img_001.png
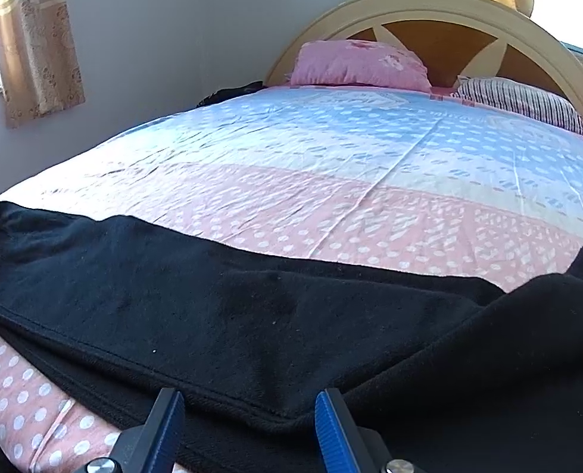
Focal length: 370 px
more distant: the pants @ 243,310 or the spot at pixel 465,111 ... spot at pixel 465,111
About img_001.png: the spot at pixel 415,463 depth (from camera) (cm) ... 13
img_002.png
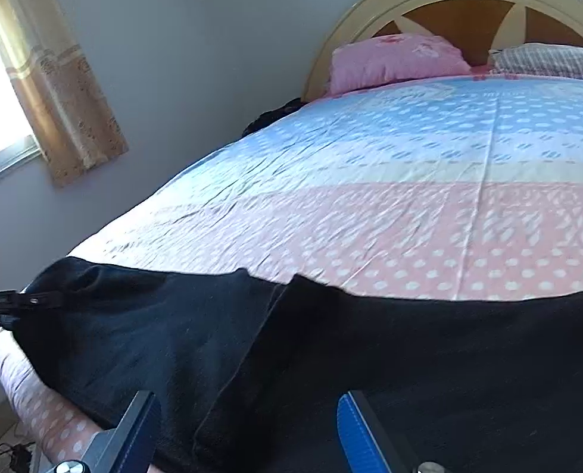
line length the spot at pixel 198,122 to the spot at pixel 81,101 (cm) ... 73
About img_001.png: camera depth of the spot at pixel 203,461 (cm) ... 14
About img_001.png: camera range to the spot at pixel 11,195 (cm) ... 57
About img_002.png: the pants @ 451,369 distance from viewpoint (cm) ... 16
